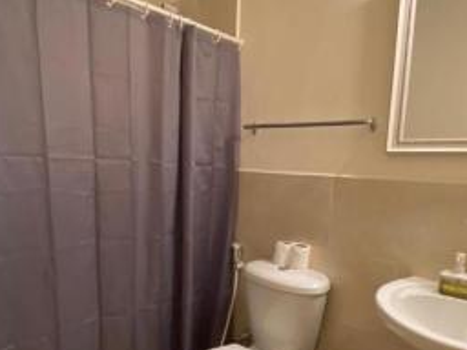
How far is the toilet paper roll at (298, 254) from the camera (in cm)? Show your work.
Opposite edges: (299, 242), (299, 269)
True span ≈ 10.9 cm
Span in pixels = 269 - 242 = 27 px
Focal length ≈ 400 px
Depth = focal length * true span / span in pixels = 400 * 10.9 / 27 = 161.5 cm
